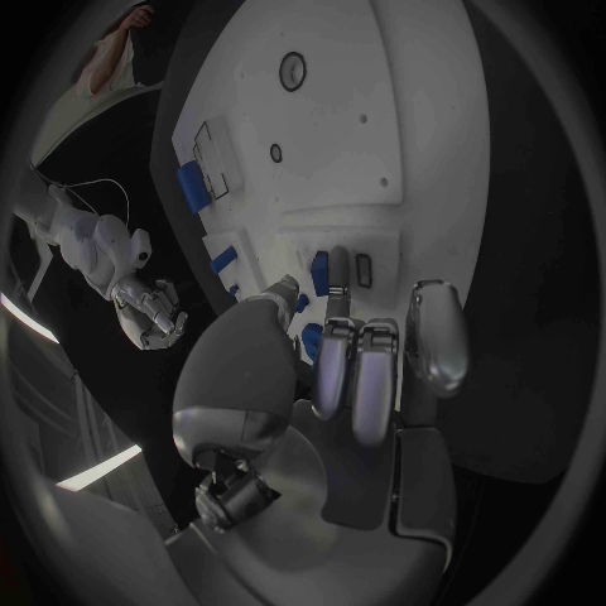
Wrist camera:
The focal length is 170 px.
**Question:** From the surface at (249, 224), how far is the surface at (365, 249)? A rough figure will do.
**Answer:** 15 cm

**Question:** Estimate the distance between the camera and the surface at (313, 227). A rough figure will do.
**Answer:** 14 cm

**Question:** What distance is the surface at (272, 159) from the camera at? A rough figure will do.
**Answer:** 12 cm

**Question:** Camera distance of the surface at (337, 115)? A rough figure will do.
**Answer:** 7 cm

